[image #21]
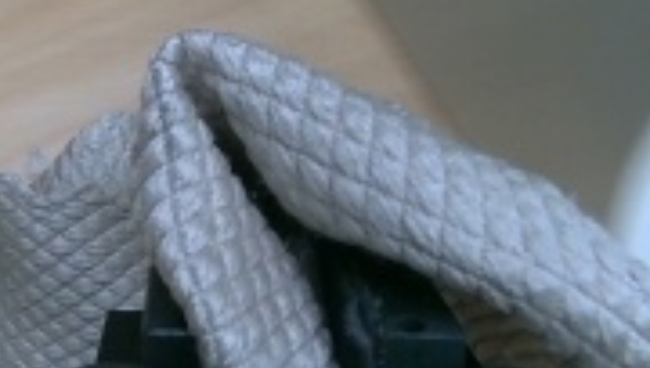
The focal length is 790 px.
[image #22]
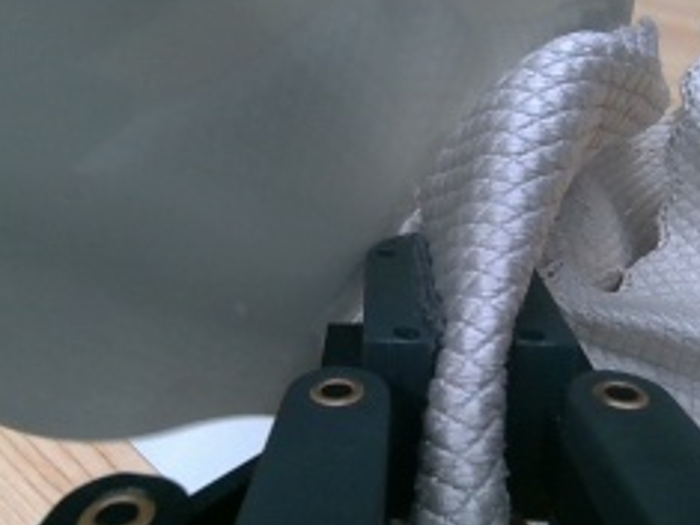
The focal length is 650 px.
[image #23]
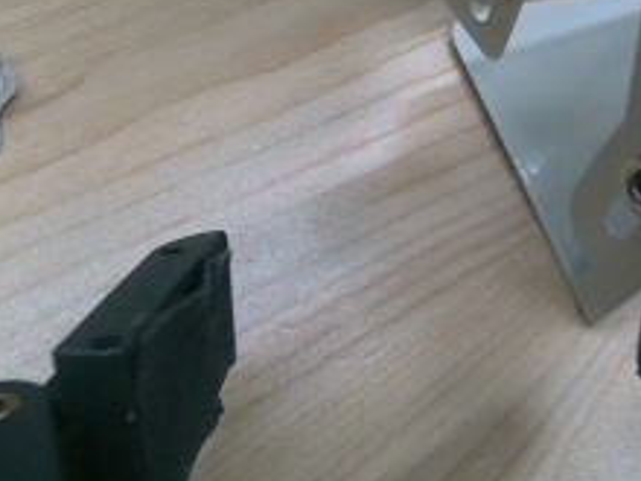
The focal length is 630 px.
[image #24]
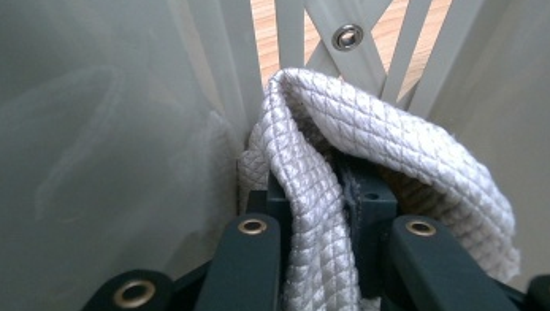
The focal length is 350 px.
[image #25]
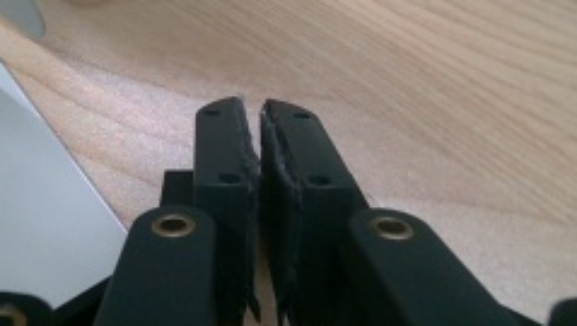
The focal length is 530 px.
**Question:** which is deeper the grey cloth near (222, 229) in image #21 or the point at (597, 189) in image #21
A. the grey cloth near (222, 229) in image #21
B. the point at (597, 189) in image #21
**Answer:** B

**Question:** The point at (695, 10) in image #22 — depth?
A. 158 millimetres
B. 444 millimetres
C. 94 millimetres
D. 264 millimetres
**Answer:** D

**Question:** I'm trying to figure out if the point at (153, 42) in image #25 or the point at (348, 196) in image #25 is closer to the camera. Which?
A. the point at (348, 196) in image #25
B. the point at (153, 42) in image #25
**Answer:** A

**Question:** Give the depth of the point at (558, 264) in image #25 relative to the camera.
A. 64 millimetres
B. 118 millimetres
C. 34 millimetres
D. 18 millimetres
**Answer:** B

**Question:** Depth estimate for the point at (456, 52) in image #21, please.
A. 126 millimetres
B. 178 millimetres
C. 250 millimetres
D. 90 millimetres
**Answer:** B

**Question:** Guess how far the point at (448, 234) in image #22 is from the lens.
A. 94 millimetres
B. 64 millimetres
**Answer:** A

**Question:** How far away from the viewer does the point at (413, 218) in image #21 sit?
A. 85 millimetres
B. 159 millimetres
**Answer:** A

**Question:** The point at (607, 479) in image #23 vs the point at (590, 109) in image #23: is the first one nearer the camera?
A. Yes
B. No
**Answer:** A

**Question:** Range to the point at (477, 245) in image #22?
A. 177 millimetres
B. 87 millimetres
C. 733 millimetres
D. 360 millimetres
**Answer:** B

